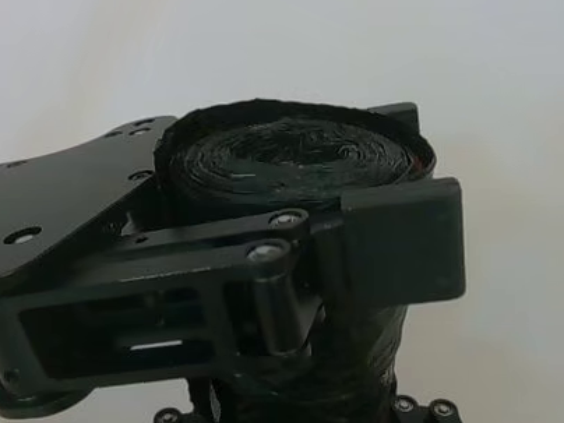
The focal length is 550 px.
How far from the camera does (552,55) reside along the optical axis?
226mm

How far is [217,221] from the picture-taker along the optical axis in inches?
3.78

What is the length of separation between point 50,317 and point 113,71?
25.0 cm

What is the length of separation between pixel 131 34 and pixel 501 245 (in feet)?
0.702

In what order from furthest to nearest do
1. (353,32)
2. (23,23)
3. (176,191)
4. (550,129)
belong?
(23,23) → (353,32) → (550,129) → (176,191)

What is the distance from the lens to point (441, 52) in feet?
0.790

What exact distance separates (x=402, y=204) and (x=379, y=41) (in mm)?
180

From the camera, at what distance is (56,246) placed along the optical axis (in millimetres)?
80

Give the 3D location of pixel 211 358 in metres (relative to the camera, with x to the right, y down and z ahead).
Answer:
(-0.012, 0.024, 0.090)

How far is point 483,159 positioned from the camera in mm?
239

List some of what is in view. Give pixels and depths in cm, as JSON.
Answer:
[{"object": "garbage bag", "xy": [291, 166], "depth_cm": 11.0}]

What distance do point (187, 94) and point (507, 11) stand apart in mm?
154

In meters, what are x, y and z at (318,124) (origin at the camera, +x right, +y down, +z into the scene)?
(0.008, -0.019, 0.125)

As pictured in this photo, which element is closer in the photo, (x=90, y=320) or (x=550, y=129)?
(x=90, y=320)

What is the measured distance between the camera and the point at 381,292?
0.095 meters

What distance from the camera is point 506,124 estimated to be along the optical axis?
9.22 inches

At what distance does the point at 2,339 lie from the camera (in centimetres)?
7.6

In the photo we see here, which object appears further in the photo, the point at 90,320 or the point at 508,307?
the point at 508,307
